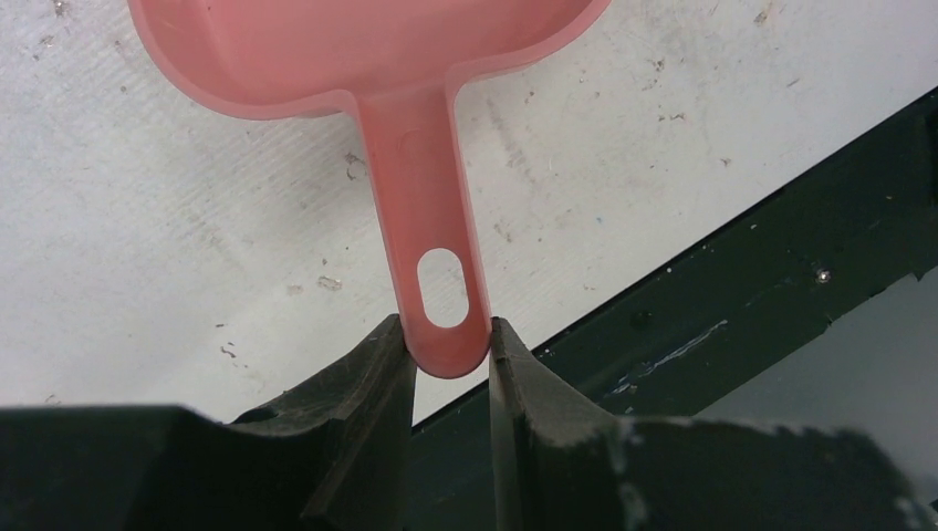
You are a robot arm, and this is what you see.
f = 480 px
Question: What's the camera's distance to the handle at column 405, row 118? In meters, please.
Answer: 0.124 m

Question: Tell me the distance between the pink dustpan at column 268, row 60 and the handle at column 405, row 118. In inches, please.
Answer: 2.6 in

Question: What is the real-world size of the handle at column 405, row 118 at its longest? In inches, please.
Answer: 3.0 in

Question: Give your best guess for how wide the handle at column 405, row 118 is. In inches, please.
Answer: 1.0 in

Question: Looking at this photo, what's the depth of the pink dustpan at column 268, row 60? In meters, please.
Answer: 0.155 m

